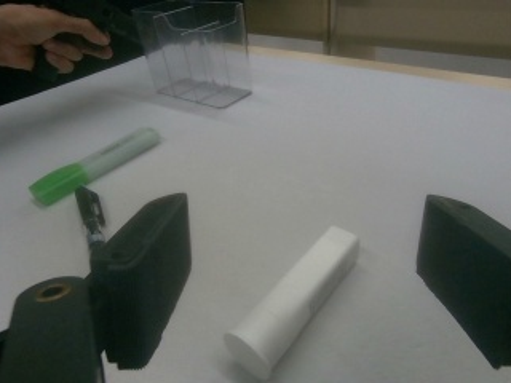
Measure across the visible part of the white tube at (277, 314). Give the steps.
Actual span ≈ 8.9 cm
Opposite edges: (241, 363), (343, 229)
Apparent span = √((343 - 241)² + (363 - 229)²) = 168 px
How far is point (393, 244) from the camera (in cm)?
21.7
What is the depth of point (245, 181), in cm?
28.6
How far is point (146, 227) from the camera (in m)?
0.079
